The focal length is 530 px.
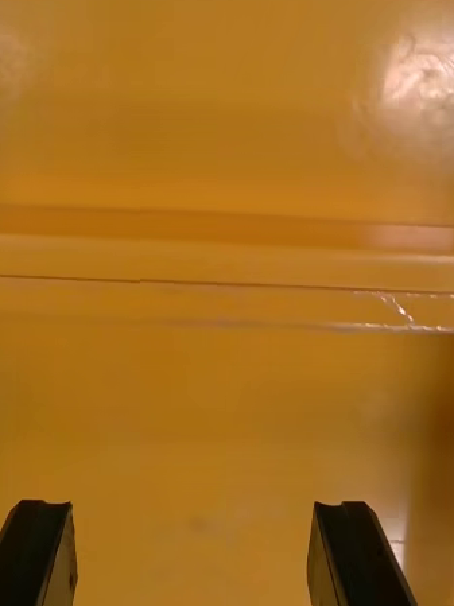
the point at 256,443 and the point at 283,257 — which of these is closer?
the point at 283,257

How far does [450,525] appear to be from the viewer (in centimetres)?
31.1

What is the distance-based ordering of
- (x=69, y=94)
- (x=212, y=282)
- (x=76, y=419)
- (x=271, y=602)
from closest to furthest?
(x=212, y=282)
(x=69, y=94)
(x=76, y=419)
(x=271, y=602)

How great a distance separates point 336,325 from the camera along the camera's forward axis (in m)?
0.22

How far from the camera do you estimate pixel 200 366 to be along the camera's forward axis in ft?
0.88

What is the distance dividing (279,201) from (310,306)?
2.54 inches

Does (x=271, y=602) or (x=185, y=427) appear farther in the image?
(x=271, y=602)

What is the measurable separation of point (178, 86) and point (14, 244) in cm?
10.8

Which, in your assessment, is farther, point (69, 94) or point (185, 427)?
point (185, 427)

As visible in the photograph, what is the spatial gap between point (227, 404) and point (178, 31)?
7.12 inches

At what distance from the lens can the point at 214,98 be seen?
0.24m

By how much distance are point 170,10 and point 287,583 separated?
30.2 cm

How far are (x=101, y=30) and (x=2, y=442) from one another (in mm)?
204

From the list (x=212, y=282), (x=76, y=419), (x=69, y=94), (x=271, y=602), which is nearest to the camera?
(x=212, y=282)

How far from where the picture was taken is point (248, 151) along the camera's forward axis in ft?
0.81

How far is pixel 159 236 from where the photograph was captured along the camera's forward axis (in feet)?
0.70

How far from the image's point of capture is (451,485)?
0.30 metres

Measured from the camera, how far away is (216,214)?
253 millimetres

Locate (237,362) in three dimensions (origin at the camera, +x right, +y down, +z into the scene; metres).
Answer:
(0.005, 0.030, 0.271)

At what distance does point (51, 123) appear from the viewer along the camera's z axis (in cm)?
23.2

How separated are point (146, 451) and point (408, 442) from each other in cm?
13.9

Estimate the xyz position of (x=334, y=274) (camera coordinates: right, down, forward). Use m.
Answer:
(0.042, -0.012, 0.212)

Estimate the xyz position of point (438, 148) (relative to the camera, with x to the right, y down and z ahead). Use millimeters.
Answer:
(103, -75, 259)
